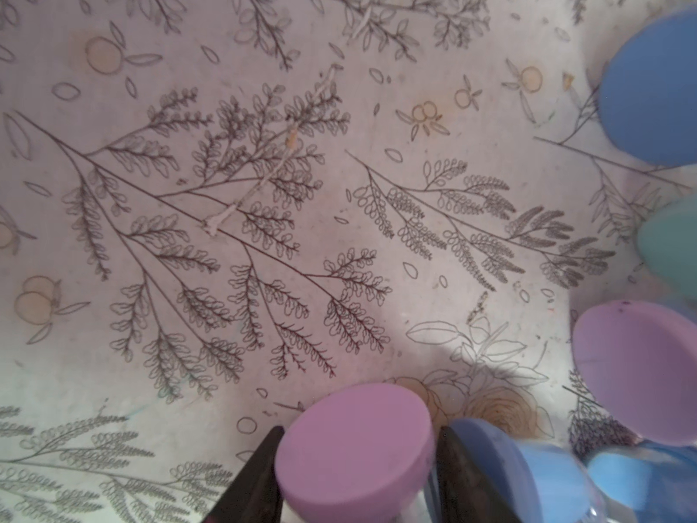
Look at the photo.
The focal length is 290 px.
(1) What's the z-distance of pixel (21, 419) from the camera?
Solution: 8.9 centimeters
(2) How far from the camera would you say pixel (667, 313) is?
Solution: 8.2 centimeters
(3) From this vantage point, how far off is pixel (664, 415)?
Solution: 8.2 centimeters
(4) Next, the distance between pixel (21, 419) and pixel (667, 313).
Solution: 19.4 centimeters
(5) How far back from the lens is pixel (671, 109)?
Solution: 8.9 centimeters
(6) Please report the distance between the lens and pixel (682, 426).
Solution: 7.8 centimeters
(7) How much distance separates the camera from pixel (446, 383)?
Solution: 10.6 centimeters
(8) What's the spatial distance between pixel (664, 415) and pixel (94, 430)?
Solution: 17.4 centimeters
